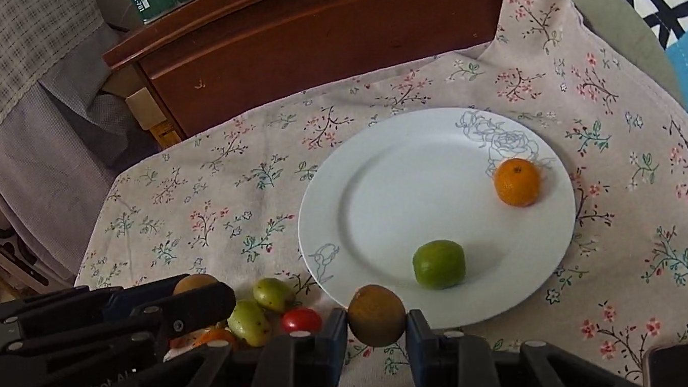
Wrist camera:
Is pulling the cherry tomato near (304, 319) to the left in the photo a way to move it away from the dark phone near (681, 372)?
yes
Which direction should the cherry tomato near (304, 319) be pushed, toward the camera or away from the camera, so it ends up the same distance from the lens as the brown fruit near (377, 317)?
toward the camera
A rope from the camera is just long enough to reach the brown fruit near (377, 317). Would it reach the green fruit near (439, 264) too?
no
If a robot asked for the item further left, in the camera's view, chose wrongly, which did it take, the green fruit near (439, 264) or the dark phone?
the dark phone
